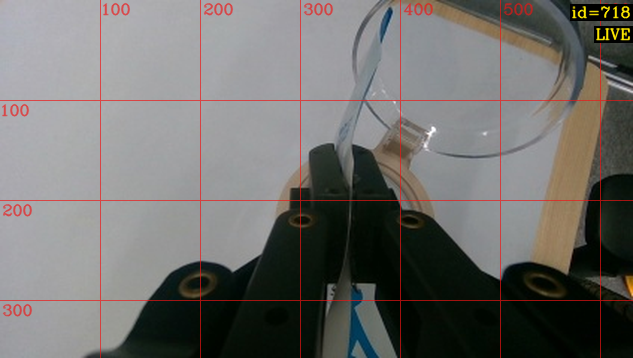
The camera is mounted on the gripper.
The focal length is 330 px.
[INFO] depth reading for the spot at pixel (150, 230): 24.3 cm
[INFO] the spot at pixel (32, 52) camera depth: 27.8 cm
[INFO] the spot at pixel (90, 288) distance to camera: 23.0 cm
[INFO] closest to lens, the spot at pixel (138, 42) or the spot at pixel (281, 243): the spot at pixel (281, 243)
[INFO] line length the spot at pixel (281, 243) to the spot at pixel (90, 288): 23.0 cm
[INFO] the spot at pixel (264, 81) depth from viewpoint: 28.2 cm
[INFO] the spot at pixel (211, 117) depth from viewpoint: 27.0 cm
